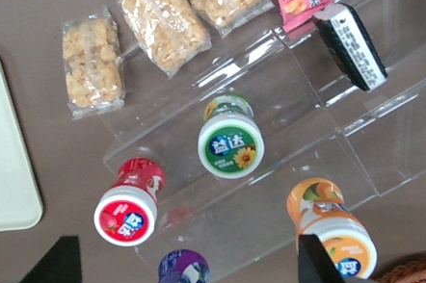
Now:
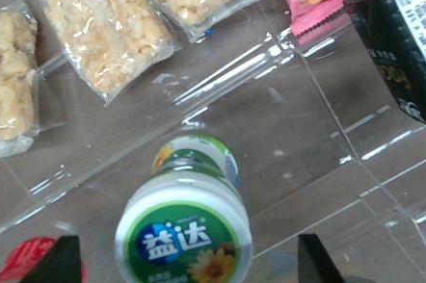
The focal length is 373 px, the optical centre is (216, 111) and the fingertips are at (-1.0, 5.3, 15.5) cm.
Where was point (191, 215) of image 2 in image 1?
[235, 131]
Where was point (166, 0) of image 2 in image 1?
[205, 11]
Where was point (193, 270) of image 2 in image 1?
[235, 158]
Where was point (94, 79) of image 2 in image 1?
[162, 62]
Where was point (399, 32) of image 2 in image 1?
[335, 40]
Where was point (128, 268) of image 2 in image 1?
[205, 158]
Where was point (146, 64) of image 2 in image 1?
[195, 53]
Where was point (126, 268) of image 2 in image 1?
[204, 158]
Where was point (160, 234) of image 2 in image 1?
[220, 141]
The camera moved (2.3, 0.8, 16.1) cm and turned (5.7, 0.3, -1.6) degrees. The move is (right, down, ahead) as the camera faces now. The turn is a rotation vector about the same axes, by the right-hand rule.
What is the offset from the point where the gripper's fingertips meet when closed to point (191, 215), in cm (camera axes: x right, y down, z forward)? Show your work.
Same point in image 1: (235, 131)
Lens distortion: small
Without the rotation = (235, 131) rotated by (-5.7, -0.3, 1.6) degrees = (232, 169)
Parallax in y = 169 − 215 = -46 px
Pixels from centre = 169 − 111 = 58 px
Depth = (focal length × move down − pixels from centre × move ahead) / parallax = (373 × 0.8 − 58 × 16.1) / (-46) = (298.4 − 933.8) / (-46) = -635.4 / (-46) = 13.8 cm
Right of the camera = (x − centre x) × depth / focal length = (191 − 216) × 13.8 / 373 = -0.9 cm
Down from the camera = (y − centre y) × depth / focal length = (215 − 111) × 13.8 / 373 = 3.8 cm
Offset = (right, down, depth) − fingertips = (-0.9, 3.8, 13.8) − (-1.0, 5.3, 15.5) = (0.1, -1.5, -1.7) cm
Between the fingers? maybe
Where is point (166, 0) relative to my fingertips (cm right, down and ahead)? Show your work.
Same point in image 1: (205, 11)
Lens distortion: small
Without the rotation = (205, 11) rotated by (-5.7, -0.3, 1.6) degrees = (206, 50)
Parallax in y = 50 − 0 = 50 px
Pixels from centre = 50 − 111 = -61 px
Depth = (focal length × move down − pixels from centre × move ahead) / parallax = (373 × 0.8 − (-61) × 16.1) / 50 = (298.4 − (-982.1)) / 50 = 1280.5 / 50 = 25.6 cm
Right of the camera = (x − centre x) × depth / focal length = (166 − 216) × 25.6 / 373 = -3.4 cm
Down from the camera = (y − centre y) × depth / focal length = (0 − 111) × 25.6 / 373 = -7.6 cm
Offset = (right, down, depth) − fingertips = (-3.4, -7.6, 25.6) − (-1.0, 5.3, 15.5) = (-2.4, -12.9, 10.1) cm
Between the fingers? no
